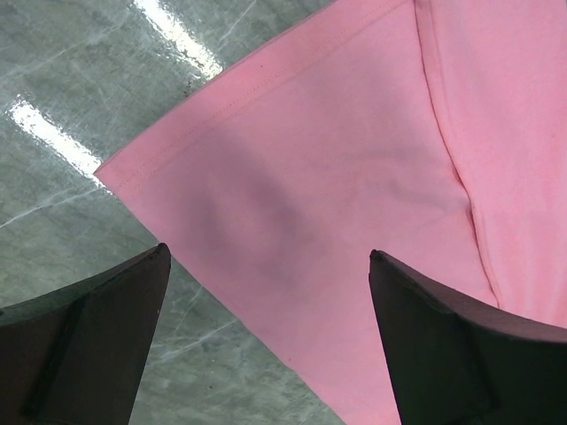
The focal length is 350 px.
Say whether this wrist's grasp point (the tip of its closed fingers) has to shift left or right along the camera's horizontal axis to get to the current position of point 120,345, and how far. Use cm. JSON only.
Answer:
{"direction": "left", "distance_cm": 4.4}

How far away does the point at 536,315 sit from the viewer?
14.04 inches

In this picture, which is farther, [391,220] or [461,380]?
[391,220]

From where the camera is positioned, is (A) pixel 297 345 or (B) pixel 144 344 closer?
(B) pixel 144 344

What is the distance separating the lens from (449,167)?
268 millimetres

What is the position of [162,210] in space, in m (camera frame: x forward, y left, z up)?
(0.218, 0.075, 0.003)

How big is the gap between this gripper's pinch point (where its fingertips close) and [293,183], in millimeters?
96

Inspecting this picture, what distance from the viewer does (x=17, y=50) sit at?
17.3cm

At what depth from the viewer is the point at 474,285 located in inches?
12.46

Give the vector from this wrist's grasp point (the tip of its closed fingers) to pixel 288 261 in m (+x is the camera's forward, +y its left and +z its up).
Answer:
(0.105, -0.010, -0.017)

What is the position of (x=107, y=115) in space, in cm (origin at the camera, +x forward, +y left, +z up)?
(19.3, 9.8, 5.6)

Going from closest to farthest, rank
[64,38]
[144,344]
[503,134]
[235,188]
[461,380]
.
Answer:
1. [461,380]
2. [144,344]
3. [64,38]
4. [235,188]
5. [503,134]

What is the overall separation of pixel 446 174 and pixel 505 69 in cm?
8.6

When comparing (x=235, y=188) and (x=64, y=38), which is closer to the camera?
(x=64, y=38)

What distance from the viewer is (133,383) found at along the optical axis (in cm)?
11.5

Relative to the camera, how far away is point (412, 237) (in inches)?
10.98

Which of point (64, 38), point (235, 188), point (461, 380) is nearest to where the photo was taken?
point (461, 380)

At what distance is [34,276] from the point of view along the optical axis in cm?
20.9

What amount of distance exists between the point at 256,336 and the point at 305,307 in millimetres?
44

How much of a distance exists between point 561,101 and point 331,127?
0.202 metres

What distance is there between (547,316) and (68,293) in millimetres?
440

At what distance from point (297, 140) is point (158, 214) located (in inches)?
3.98

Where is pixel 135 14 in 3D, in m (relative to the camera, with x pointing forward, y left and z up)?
(0.182, 0.078, 0.106)

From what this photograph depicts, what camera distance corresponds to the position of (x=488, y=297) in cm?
32.7

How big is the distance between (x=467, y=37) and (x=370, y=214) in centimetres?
14.0

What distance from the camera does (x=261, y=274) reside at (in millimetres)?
251

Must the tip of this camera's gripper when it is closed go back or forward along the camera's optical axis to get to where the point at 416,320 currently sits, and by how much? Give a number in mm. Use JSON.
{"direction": "back", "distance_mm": 52}
